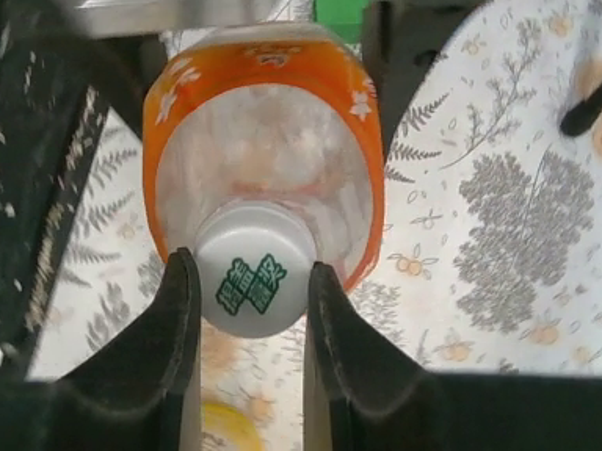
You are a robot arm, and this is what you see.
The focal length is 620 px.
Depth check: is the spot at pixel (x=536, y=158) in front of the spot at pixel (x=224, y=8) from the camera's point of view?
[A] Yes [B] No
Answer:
[B]
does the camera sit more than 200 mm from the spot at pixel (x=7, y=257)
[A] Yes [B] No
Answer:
[A]
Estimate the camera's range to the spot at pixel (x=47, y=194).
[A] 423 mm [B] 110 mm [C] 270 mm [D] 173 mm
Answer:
[A]
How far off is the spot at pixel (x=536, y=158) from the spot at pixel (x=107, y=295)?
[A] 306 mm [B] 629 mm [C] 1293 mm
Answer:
[A]
